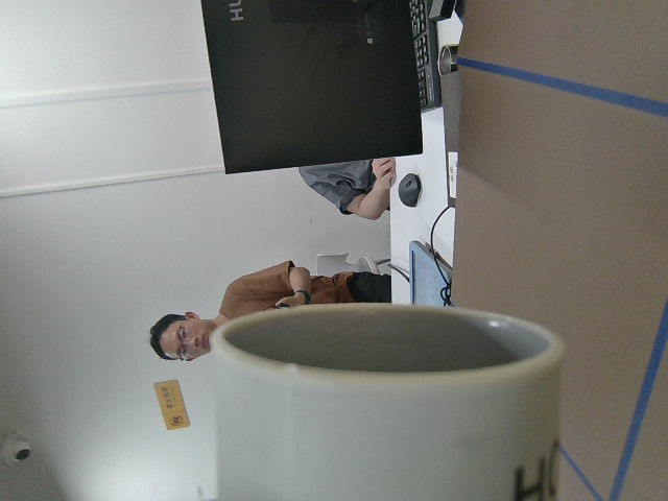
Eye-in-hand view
**Estimate depth: pixel (93, 116).
Options: 387.4 centimetres | 252.4 centimetres**
252.4 centimetres

**pixel (150, 126) or pixel (550, 31) nearer to camera
Options: pixel (550, 31) | pixel (150, 126)**
pixel (550, 31)

**Distance of pixel (540, 367) from camera < 23 centimetres?
Options: Yes | No**
Yes

**checking depth order, pixel (612, 169) or pixel (530, 201) nearer the camera?
Options: pixel (612, 169) | pixel (530, 201)**
pixel (612, 169)

